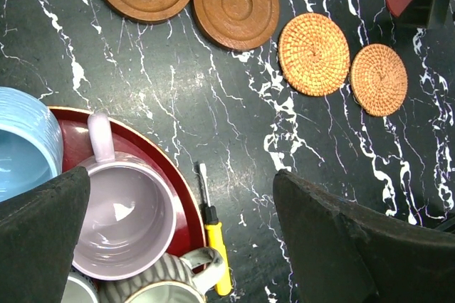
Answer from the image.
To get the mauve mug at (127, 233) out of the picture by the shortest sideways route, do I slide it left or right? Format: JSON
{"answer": "left"}
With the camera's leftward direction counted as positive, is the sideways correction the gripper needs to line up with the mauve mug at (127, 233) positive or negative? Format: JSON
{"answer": "positive"}
